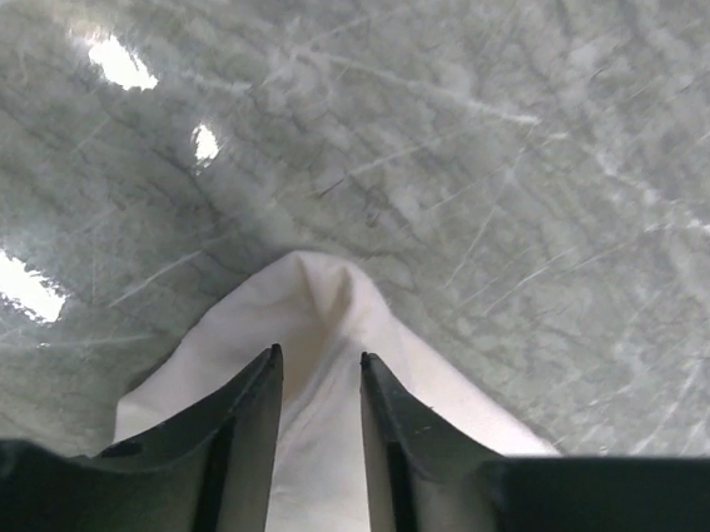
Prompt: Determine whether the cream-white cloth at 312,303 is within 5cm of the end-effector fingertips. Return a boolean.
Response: true

